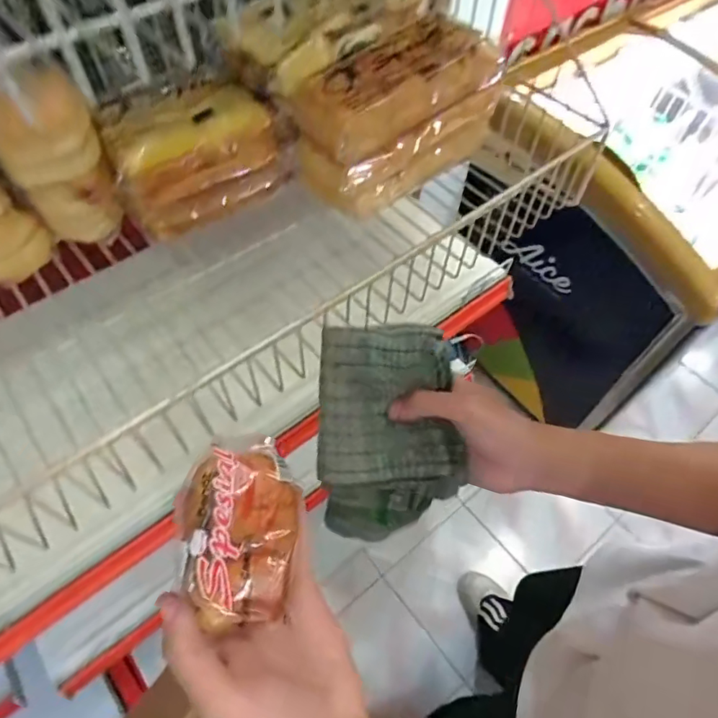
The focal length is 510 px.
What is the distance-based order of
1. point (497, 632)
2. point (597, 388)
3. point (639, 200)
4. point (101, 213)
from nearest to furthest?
point (101, 213) < point (639, 200) < point (497, 632) < point (597, 388)

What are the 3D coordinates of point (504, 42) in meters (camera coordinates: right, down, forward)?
(0.286, -0.623, 1.008)

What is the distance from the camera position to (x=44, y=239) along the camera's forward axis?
1.819ft

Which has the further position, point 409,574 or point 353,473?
point 409,574

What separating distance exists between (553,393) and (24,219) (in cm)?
130.8

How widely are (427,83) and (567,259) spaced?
680mm

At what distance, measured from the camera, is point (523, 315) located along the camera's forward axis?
1.270m

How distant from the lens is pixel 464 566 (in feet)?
4.189

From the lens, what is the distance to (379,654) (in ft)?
3.853

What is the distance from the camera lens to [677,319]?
0.969 m

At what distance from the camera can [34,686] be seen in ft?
2.955

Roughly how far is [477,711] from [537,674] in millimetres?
685

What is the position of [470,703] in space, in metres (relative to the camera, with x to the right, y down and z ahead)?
(0.232, 0.716, 1.066)

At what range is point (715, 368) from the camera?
5.414 feet

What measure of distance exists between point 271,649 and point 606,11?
147.6cm

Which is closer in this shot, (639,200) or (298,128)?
(298,128)

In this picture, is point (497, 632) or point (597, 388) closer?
point (497, 632)

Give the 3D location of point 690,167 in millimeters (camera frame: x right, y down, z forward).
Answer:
(916, -529, 1417)

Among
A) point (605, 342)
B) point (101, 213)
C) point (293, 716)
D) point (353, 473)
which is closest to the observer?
point (293, 716)

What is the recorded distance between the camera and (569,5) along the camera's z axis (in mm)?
1352

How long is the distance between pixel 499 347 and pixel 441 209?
823 mm

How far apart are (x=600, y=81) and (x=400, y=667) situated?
143.1cm

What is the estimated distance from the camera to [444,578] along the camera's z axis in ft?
4.168
